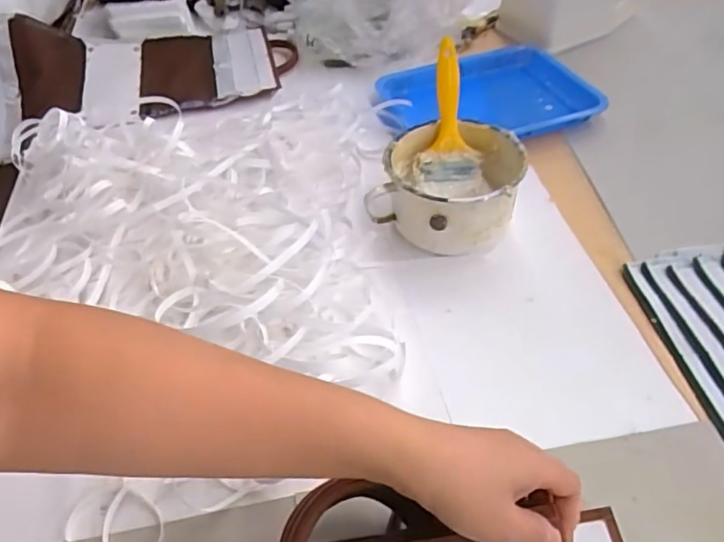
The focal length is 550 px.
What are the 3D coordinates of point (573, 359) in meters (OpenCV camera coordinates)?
(0.201, 0.084, 0.523)

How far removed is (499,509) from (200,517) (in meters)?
0.251

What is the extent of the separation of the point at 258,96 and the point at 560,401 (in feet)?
2.106

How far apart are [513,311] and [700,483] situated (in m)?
0.212

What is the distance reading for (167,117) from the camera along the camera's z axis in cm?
84.3

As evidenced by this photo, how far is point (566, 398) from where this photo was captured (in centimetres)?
50.7

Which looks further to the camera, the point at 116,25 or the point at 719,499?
the point at 116,25

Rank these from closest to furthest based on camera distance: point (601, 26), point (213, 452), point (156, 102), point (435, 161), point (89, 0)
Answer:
point (213, 452) → point (435, 161) → point (156, 102) → point (601, 26) → point (89, 0)

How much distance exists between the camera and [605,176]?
3.146 ft

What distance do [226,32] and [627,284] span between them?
0.822 m

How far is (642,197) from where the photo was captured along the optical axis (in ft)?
3.142

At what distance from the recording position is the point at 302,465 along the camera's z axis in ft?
0.940

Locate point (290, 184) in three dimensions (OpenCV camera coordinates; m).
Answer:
(-0.088, -0.105, 0.672)

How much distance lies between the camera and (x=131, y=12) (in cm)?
101.0

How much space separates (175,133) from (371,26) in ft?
1.333

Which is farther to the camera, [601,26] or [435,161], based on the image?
[601,26]

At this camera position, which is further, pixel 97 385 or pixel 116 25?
pixel 116 25

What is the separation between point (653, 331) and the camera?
518 mm

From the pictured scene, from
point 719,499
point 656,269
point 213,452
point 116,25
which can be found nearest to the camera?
point 213,452

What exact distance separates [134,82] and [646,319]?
0.920 meters

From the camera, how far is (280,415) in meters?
0.273

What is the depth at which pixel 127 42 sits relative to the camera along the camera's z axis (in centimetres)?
103.1

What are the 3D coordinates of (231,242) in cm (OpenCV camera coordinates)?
(-13.7, -3.0, 57.7)
